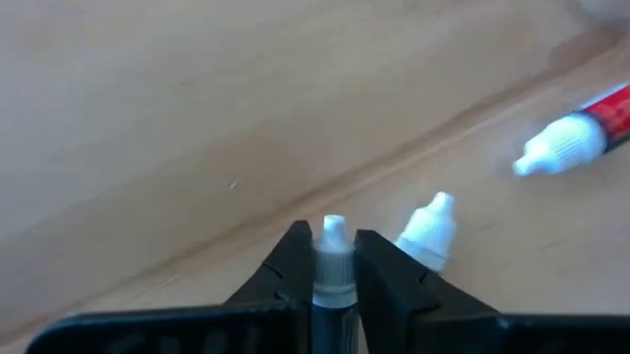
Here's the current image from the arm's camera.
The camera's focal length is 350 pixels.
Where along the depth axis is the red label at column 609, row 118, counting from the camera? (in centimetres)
11.7 cm.
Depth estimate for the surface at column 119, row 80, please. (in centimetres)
11.9 cm.
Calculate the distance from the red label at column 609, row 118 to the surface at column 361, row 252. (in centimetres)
10.0 cm.
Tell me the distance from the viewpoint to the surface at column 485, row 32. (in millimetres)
129 mm.
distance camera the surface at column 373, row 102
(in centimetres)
12.7 cm.
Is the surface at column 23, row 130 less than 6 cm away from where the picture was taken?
No.
